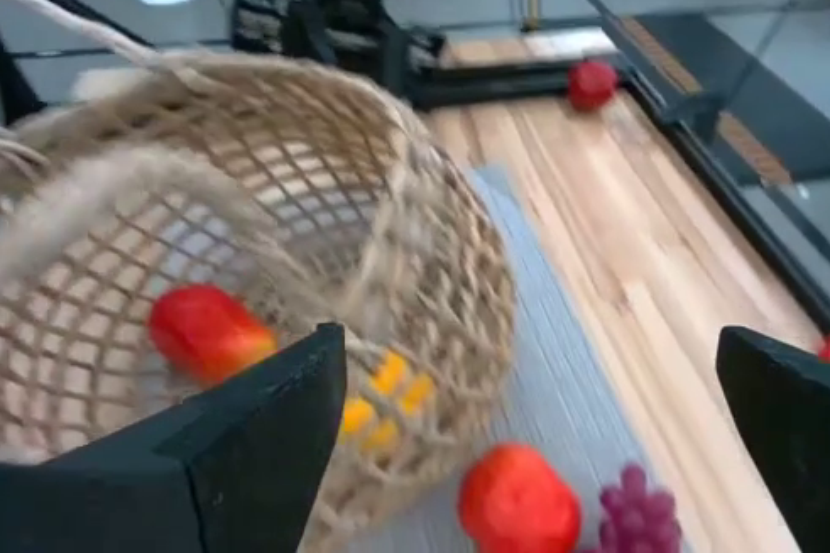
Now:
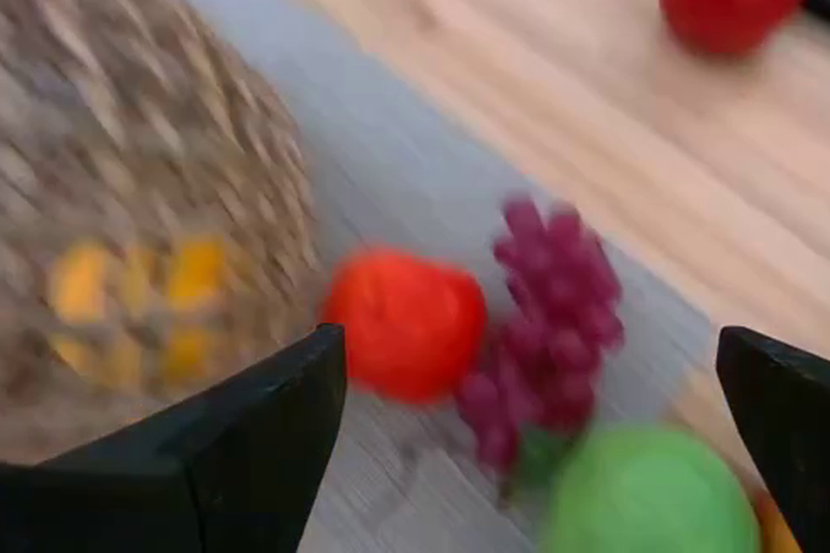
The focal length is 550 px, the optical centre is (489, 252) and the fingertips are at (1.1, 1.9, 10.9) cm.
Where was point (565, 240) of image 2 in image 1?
[659, 519]
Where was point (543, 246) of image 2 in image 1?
[639, 510]
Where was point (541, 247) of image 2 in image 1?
[638, 511]
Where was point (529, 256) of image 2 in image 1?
[627, 512]
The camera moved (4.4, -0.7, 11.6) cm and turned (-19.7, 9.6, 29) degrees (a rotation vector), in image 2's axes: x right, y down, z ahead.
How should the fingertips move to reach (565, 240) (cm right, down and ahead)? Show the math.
Match in image 1: (659, 519)
Lens distortion: small
Without the rotation = (659, 519) rotated by (19.7, -9.6, -29) degrees = (607, 234)
Disparity in x = 607 - 565 = 42 px
Pixels from centre = 607 - 489 = 118 px
Depth = (focal length * move right - pixels from centre * move ahead) / disparity = (550 * 4.4 - 118 * 11.6) / 42 = (2420 - 1368.8) / 42 = 1051.2 / 42 = 25.0 cm
Right of the camera = (x - centre x) * depth / focal length = (565 - 489) * 25.0 / 550 = 3.5 cm
Down from the camera = (y - centre y) * depth / focal length = (240 - 252) * 25.0 / 550 = -0.5 cm
Offset = (right, down, depth) - fingertips = (3.5, -0.5, 25.0) - (1.1, 1.9, 10.9) = (2.4, -2.4, 14.1) cm
Between the fingers? no
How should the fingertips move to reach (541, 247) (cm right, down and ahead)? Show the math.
Match in image 1: (638, 511)
Lens distortion: small
Without the rotation = (638, 511) rotated by (19.7, -9.6, -29) degrees = (589, 237)
Disparity in x = 589 - 541 = 48 px
Pixels from centre = 589 - 489 = 100 px
Depth = (focal length * move right - pixels from centre * move ahead) / disparity = (550 * 4.4 - 100 * 11.6) / 48 = (2420 - 1160) / 48 = 1260 / 48 = 26.2 cm
Right of the camera = (x - centre x) * depth / focal length = (541 - 489) * 26.2 / 550 = 2.5 cm
Down from the camera = (y - centre y) * depth / focal length = (247 - 252) * 26.2 / 550 = -0.2 cm
Offset = (right, down, depth) - fingertips = (2.5, -0.2, 26.2) - (1.1, 1.9, 10.9) = (1.4, -2.1, 15.3) cm
Between the fingers? no
